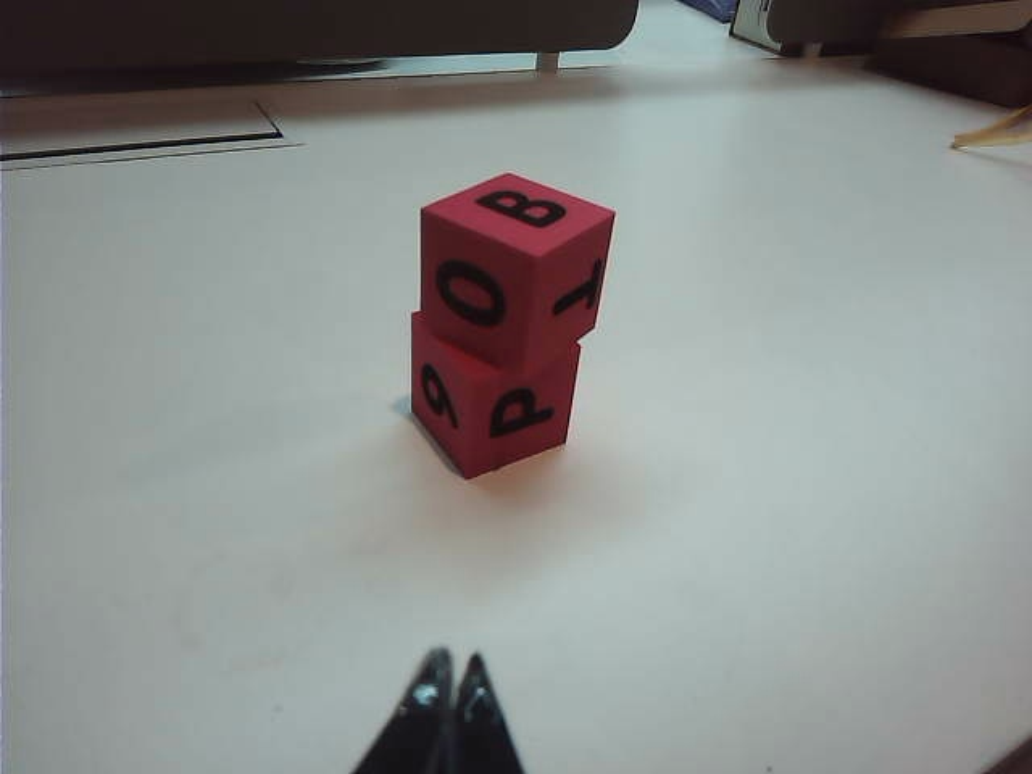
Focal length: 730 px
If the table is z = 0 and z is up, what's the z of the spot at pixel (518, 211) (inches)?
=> 4
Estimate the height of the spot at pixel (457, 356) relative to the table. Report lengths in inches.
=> 2
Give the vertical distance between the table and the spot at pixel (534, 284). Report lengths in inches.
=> 4
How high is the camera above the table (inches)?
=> 8
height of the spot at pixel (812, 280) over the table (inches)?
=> 0
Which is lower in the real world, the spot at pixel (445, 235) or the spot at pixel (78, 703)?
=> spot at pixel (78, 703)
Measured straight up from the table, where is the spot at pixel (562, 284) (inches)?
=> 3
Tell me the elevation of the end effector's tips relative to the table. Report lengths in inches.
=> 5
